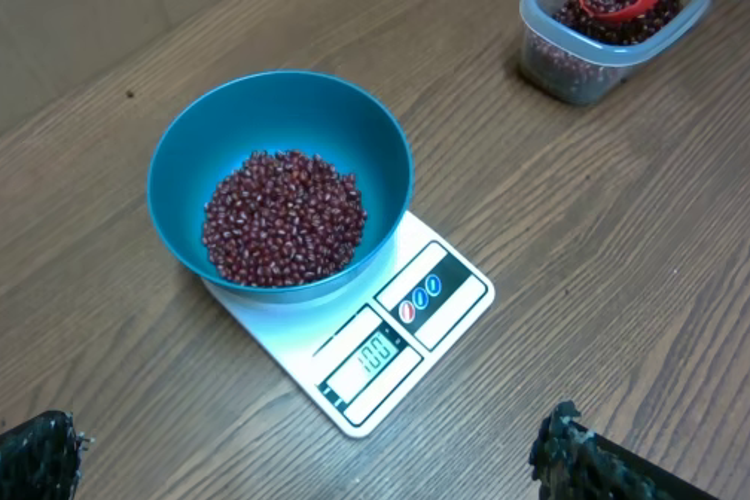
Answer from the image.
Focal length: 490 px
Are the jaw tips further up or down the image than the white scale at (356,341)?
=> Down.
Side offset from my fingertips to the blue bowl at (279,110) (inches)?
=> 1.0 inches to the left.
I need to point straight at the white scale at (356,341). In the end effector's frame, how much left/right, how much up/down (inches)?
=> 1.2 inches to the right; 4.8 inches down.
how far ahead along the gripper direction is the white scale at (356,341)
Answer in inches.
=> 8.2 inches.
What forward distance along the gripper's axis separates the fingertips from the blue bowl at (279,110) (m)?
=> 0.304 metres.
